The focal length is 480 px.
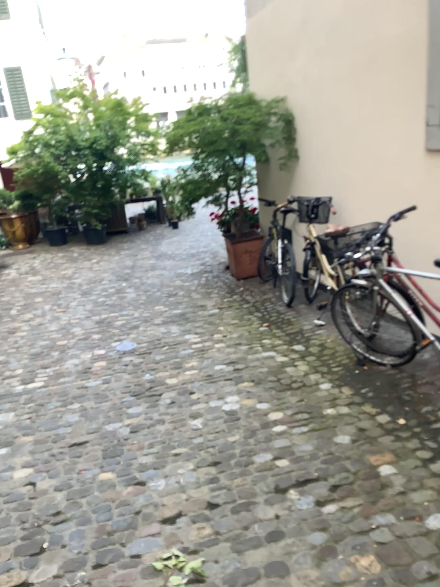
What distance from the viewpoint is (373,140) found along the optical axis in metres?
3.88

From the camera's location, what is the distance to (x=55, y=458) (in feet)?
8.94

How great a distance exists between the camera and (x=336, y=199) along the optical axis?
15.4 feet

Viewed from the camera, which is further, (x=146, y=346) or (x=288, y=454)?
(x=146, y=346)

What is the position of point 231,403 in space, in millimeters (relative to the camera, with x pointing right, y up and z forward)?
(83, -772, 3184)

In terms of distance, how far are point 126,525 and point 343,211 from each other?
3.44 m

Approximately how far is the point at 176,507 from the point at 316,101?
4.02 metres

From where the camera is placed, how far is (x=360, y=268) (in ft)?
10.8

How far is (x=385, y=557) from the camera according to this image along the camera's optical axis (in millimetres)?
1841

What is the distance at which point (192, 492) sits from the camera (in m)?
2.32

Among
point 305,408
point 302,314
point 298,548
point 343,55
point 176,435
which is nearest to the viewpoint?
point 298,548

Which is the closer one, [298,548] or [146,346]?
[298,548]

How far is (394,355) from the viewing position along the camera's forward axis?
11.6 ft

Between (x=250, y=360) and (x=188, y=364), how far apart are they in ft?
1.65

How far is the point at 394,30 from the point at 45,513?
148 inches

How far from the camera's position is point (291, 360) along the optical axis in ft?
12.5

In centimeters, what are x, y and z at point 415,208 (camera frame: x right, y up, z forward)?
(144, 57, 352)

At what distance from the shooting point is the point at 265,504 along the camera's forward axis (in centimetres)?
219

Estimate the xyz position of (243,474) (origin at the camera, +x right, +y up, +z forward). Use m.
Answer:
(0.12, -0.95, 2.42)

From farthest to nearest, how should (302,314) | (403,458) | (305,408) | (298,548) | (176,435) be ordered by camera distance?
(302,314) → (305,408) → (176,435) → (403,458) → (298,548)

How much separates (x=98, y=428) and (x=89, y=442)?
16cm

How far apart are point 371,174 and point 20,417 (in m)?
3.28

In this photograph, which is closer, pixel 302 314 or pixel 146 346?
pixel 146 346
